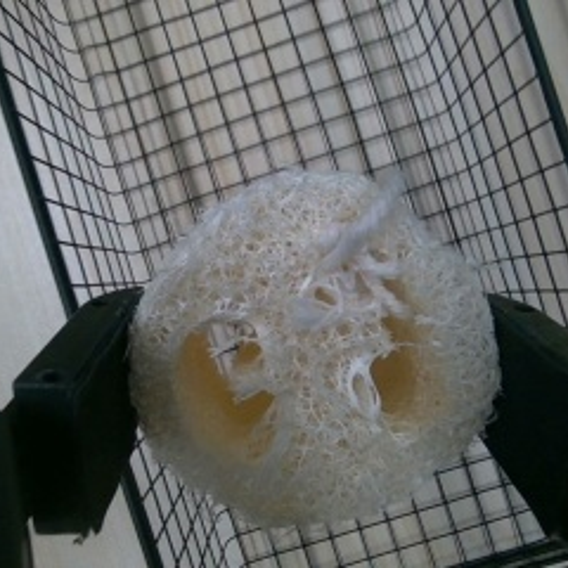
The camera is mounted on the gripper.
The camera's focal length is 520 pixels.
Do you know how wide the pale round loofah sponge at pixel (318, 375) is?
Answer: Just about 50 mm.
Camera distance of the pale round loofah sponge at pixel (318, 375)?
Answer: Somewhere near 71 mm.
